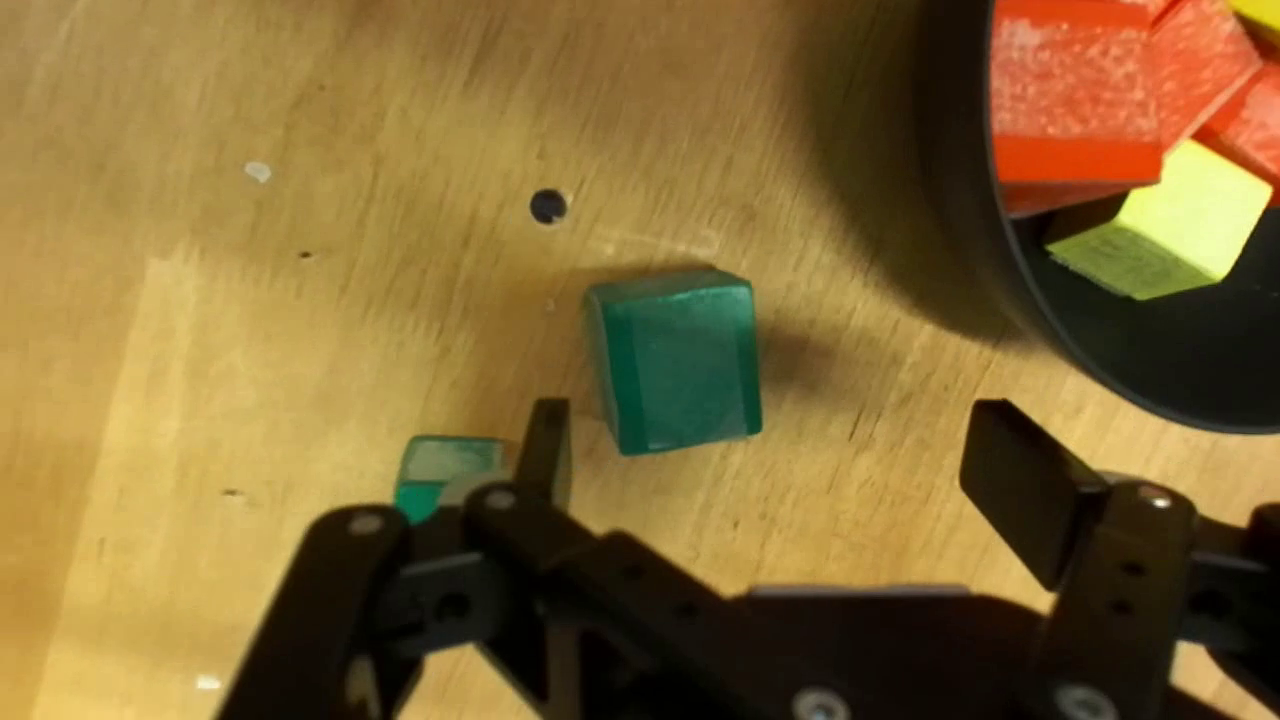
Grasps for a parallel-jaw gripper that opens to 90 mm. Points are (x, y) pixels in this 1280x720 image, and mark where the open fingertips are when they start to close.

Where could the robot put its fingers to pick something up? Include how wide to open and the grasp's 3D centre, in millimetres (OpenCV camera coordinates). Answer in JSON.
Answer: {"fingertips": [[556, 369], [769, 331]], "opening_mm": 60, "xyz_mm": [6, -4, 198]}

